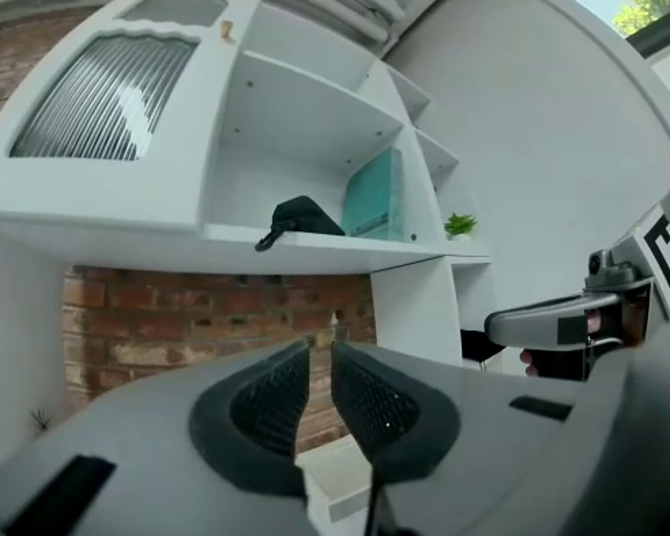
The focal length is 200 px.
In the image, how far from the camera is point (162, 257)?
218 mm

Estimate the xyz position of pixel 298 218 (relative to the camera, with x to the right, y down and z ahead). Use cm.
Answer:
(-3.9, -5.3, 21.4)

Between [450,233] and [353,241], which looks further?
[450,233]

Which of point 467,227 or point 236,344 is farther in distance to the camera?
point 467,227

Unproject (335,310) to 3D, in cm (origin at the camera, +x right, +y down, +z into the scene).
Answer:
(0.3, 12.2, 58.3)

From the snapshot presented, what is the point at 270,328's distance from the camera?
47.4 centimetres

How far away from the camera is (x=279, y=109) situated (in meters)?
0.331

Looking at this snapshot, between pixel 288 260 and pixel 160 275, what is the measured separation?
305mm

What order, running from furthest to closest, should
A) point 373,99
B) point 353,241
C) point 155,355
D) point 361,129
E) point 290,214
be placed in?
point 373,99 → point 361,129 → point 155,355 → point 353,241 → point 290,214

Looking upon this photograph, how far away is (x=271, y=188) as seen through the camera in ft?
1.494

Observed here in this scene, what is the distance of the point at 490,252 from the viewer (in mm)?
526

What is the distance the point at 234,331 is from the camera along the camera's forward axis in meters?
0.428

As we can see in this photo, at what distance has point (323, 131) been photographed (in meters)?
0.410

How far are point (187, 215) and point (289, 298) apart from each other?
0.395 m

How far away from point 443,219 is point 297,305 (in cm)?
53.2

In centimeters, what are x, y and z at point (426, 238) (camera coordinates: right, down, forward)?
(18.4, -5.5, 39.4)

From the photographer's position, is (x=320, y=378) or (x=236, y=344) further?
(x=320, y=378)

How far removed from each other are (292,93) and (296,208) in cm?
27.6

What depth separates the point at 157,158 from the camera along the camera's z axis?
123 millimetres

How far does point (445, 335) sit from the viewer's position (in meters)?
0.374

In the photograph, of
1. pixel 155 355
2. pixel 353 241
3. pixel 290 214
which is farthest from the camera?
pixel 155 355

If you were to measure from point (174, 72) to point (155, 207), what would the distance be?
189 mm

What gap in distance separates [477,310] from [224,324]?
0.671 meters
